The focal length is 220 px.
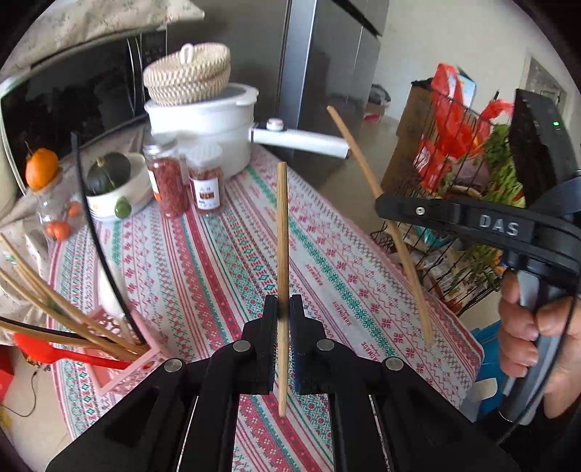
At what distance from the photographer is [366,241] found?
0.38 metres

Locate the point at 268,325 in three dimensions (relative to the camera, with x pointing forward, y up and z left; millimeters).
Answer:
(86, -33, 6)

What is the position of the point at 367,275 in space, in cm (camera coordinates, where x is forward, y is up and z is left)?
(33.6, -4.8, -13.3)

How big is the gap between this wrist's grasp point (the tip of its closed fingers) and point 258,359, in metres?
0.06

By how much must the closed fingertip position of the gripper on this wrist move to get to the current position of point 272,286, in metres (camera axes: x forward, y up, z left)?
(0.182, -0.024, 0.017)

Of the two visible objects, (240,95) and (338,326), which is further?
(240,95)

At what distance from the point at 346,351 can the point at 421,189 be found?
0.41 meters

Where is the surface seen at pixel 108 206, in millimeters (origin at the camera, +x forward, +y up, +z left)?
(301, 69, 312)

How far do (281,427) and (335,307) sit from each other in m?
0.17

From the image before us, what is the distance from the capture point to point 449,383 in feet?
0.68

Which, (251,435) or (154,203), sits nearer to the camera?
(251,435)

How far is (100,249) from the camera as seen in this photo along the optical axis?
12.0 centimetres

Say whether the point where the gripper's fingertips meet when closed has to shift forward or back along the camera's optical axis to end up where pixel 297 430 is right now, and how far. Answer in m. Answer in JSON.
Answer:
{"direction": "forward", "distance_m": 0.052}

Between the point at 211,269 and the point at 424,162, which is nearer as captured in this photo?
the point at 211,269

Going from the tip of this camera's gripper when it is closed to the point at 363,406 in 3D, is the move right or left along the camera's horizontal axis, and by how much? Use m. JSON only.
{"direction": "right", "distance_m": 0.021}

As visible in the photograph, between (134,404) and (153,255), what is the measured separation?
0.33 metres

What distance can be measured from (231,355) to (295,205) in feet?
1.27

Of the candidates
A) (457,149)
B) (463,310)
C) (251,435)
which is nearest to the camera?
(251,435)

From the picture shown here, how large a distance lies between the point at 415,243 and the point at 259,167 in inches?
15.56

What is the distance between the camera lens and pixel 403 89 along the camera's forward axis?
1904 mm

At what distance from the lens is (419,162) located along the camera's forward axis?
0.36 metres

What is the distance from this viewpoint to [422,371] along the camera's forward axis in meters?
0.23

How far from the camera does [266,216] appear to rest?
15.98 inches

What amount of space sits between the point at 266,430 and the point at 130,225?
40.2 centimetres

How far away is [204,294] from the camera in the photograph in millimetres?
291

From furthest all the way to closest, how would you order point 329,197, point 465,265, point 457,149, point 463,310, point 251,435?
point 329,197, point 463,310, point 465,265, point 457,149, point 251,435

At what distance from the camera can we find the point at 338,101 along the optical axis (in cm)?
70.6
